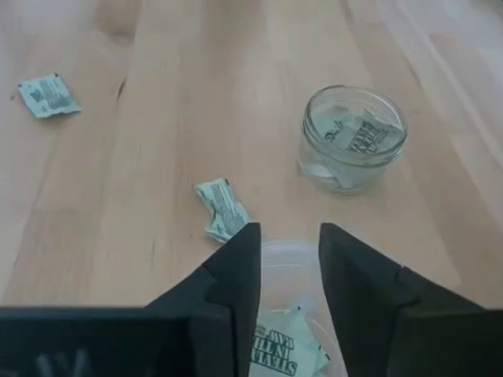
What is the up/down distance the TCP must travel in the tool frame to align with the pale green packet at x=49, y=101?
A: up: 1.0 inches
B: down: 1.0 inches
A
Looking at this photo, what's the depth of the pale green packet at x=49, y=101?
A: 11.3 inches
B: 7.7 inches
A
Do I correct left or right to get aligned with the pale green packet at x=49, y=101?
A: right
B: left
B
